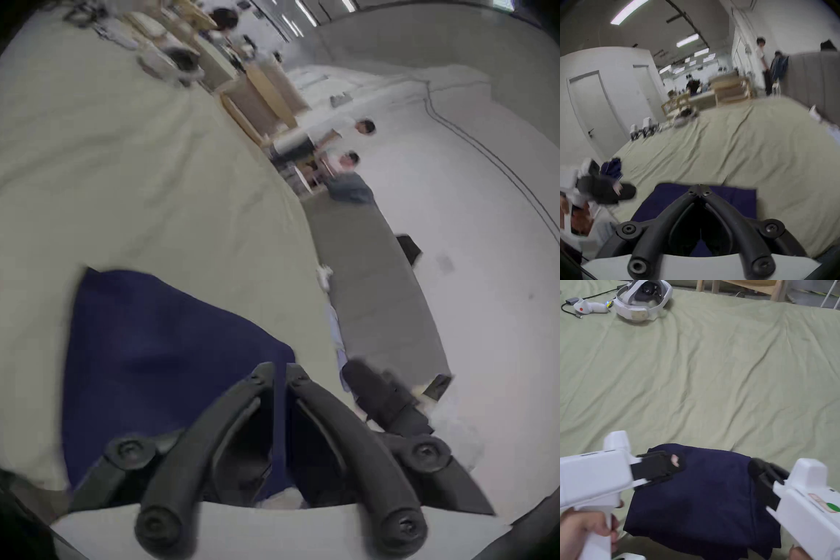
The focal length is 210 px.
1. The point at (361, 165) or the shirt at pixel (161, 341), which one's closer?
The shirt at pixel (161, 341).
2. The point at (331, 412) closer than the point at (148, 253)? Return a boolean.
True
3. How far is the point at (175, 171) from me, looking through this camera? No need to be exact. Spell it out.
Thirty-one centimetres.
